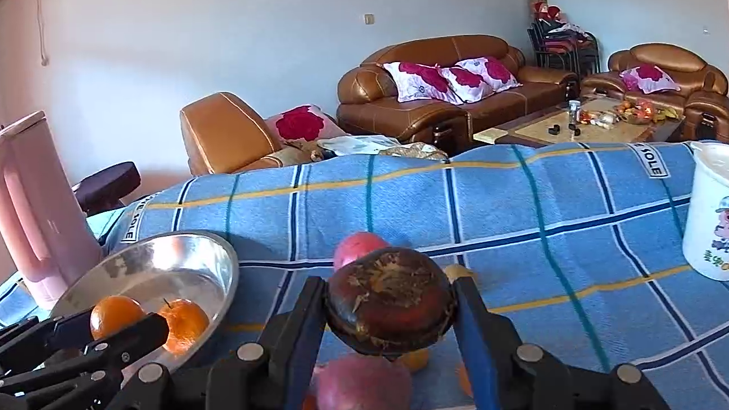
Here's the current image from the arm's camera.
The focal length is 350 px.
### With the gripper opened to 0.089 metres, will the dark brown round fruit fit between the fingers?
Yes.

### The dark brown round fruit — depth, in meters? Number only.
0.098

